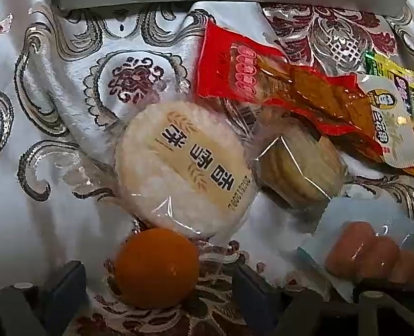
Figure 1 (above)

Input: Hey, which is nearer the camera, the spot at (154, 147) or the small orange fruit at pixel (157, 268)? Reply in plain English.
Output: Should be the small orange fruit at pixel (157, 268).
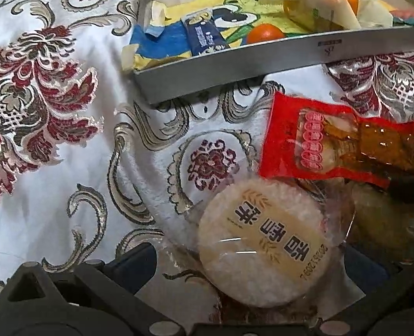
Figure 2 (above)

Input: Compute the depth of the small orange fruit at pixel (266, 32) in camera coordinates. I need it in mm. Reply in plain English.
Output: Roughly 227 mm from the viewpoint.
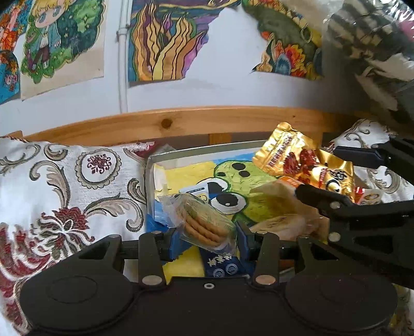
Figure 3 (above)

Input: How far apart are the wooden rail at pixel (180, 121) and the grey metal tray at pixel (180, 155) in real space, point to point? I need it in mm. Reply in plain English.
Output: About 66 mm.
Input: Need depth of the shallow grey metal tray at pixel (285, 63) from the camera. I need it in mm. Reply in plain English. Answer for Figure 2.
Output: I'd estimate 233 mm.
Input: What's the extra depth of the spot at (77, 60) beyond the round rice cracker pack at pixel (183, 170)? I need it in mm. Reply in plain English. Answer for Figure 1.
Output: Depth difference is 47 mm.
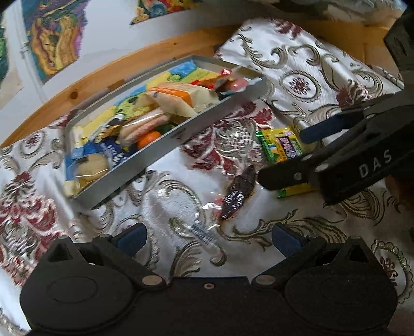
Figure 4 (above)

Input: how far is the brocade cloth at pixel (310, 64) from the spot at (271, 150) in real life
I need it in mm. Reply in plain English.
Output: Roughly 198 mm in a straight line.
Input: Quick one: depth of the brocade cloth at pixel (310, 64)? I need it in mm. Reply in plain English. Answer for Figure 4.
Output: About 269 mm from the camera.
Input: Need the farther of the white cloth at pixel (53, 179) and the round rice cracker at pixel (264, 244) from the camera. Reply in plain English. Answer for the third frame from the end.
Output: Probably the white cloth.
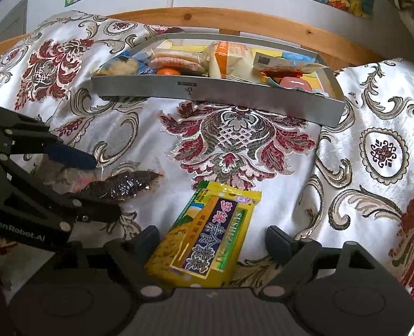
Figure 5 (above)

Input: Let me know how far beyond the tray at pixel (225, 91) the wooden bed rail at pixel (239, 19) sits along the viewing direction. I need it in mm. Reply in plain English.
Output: The wooden bed rail at pixel (239, 19) is 154 mm farther back.
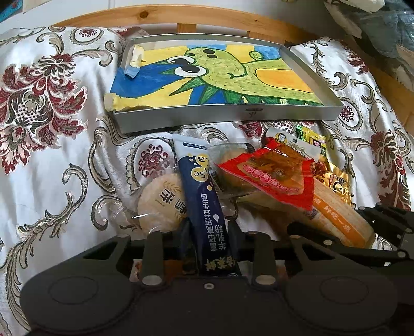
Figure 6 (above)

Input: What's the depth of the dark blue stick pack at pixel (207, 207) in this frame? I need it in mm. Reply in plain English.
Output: 158 mm, roughly.
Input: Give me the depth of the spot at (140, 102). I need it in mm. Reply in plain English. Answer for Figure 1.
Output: Estimated at 192 mm.
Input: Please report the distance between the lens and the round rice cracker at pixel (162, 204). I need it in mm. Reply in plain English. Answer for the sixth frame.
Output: Its depth is about 157 mm.
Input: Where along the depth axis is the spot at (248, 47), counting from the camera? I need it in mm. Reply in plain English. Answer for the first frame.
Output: It's 243 mm away.
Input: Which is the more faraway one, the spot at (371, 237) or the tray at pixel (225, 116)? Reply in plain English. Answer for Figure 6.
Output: The tray at pixel (225, 116) is farther.
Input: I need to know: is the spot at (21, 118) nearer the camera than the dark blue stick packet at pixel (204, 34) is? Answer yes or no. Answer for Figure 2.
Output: Yes.
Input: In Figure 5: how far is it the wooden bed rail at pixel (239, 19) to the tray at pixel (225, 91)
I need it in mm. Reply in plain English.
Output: I get 296 mm.
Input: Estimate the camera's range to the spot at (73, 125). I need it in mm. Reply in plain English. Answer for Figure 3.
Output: Looks like 302 mm.
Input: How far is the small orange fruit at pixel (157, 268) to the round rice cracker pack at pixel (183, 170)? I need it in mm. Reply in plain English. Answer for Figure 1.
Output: Close to 50 mm.
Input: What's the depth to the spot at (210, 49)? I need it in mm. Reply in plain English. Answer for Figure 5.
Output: Maybe 239 mm.
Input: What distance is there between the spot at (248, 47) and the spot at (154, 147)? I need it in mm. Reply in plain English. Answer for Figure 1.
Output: approx 118 mm
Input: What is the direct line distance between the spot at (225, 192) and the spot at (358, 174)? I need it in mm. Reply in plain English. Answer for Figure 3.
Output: ~273 mm
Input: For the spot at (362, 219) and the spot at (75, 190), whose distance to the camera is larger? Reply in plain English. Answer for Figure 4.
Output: The more distant is the spot at (75, 190).
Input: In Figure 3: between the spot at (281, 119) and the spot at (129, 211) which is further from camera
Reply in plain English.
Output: Farther: the spot at (281, 119)
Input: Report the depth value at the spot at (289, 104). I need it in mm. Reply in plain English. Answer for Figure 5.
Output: Around 207 mm.
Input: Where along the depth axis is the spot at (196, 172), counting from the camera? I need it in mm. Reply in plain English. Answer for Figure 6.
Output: It's roughly 173 mm from the lens.
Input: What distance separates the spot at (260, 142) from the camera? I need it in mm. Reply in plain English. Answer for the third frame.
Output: 384 mm or so.
